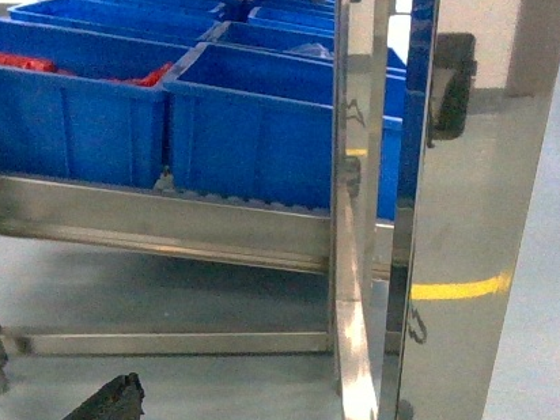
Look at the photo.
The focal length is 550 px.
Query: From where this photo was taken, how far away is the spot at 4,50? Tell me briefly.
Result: Around 112.7 cm.
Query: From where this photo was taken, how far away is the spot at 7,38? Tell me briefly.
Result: Around 111.9 cm.
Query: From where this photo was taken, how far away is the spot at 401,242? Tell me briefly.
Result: Around 18.1 cm.
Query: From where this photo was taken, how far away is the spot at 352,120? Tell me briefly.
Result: Around 66.8 cm.
